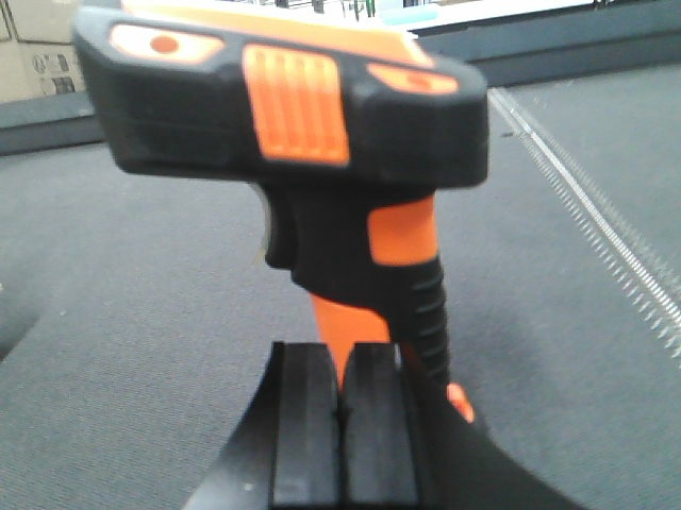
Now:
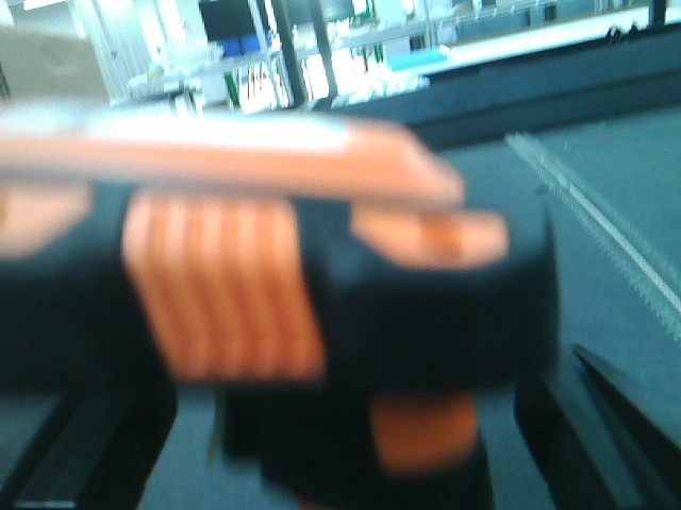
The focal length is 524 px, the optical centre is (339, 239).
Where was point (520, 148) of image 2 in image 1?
[496, 99]
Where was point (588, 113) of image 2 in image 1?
[559, 71]
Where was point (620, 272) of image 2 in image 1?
[561, 199]
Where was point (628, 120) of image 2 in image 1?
[594, 80]
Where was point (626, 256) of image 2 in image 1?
[568, 187]
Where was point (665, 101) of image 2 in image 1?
[629, 63]
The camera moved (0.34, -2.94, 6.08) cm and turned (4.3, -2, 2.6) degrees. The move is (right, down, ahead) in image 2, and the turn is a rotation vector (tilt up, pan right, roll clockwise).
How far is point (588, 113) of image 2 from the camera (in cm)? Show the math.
Match in image 1: (559, 71)
Lens distortion: small
Without the rotation = (559, 71) rotated by (-4.3, 2, -2.6) degrees = (569, 101)
Disparity in x = 569 - 588 = -19 px
Pixels from centre = 569 - 339 = 230 px
Depth = (focal length * move right - pixels from centre * move ahead) / disparity = (524 * 0.34 - 230 * 6.08) / (-19) = (178.16 - 1398.4) / (-19) = -1220.24 / (-19) = 64.2 cm
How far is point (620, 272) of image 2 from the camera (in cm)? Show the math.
Match in image 1: (561, 199)
Lens distortion: small
Without the rotation = (561, 199) rotated by (-4.3, 2, -2.6) degrees = (581, 228)
Disparity in y = 228 - 272 = -44 px
Pixels from centre = 228 - 239 = -11 px
Depth = (focal length * move down - pixels from centre * move ahead) / disparity = (524 * (-2.94) - (-11) * 6.08) / (-44) = (-1540.56 - (-66.88)) / (-44) = -1473.68 / (-44) = 33.5 cm
